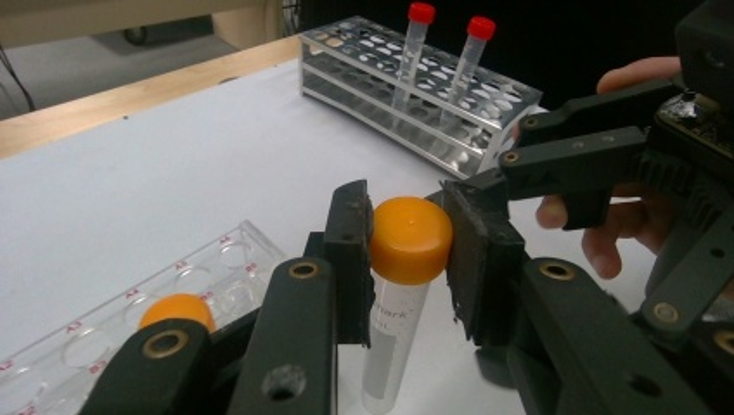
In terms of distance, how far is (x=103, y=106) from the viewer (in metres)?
0.43

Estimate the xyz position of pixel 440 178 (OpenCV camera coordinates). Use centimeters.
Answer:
(7.2, -2.8, 36.9)

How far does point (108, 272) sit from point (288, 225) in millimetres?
128

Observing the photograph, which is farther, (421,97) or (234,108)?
(234,108)

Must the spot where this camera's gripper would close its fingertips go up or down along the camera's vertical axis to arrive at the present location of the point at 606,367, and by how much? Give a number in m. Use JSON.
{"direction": "down", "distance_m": 0.018}

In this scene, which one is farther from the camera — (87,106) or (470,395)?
(87,106)

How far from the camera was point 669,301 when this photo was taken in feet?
0.31

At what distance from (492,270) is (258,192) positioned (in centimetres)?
28.5

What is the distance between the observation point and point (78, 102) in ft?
1.40

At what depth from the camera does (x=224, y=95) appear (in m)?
0.43

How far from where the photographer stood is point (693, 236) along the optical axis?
120 mm

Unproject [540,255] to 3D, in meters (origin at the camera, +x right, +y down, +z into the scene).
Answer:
(0.146, 0.039, 0.313)

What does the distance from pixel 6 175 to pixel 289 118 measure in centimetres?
25.0

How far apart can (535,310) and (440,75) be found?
0.35 meters

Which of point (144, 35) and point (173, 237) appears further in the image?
point (144, 35)

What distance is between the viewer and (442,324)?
10.16 inches

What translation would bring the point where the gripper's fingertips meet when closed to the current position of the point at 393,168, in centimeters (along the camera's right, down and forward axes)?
(1.7, -4.1, 26.2)

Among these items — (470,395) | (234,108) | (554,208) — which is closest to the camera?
(554,208)

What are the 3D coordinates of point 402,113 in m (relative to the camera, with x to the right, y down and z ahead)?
(0.035, -0.094, 0.372)

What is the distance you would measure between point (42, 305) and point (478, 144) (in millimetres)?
349

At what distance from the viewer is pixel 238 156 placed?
0.36m

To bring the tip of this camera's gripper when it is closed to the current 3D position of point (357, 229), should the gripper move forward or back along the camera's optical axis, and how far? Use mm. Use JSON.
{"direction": "back", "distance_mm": 36}

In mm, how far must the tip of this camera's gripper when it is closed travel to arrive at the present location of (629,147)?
89

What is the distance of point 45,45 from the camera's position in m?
1.86

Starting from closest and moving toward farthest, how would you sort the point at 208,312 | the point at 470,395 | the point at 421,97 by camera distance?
1. the point at 208,312
2. the point at 470,395
3. the point at 421,97

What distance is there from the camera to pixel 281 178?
1.131ft

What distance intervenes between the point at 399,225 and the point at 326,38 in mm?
374
